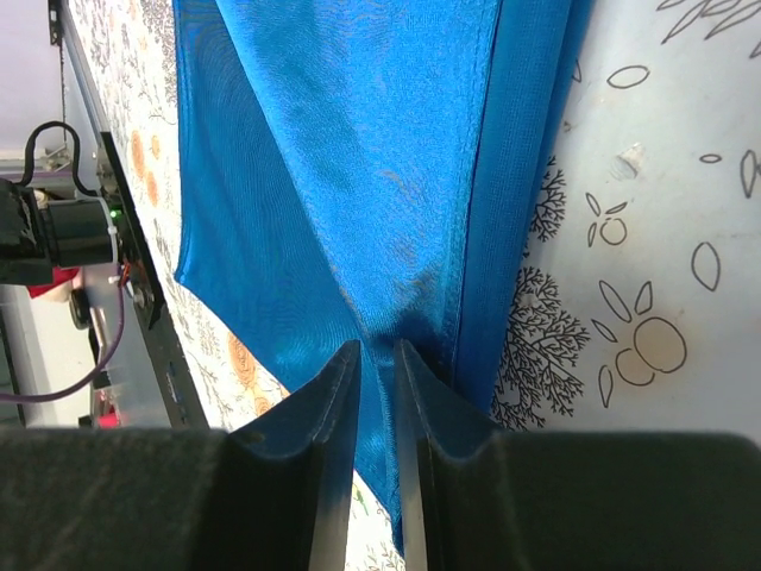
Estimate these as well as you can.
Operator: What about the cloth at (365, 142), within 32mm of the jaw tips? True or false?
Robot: false
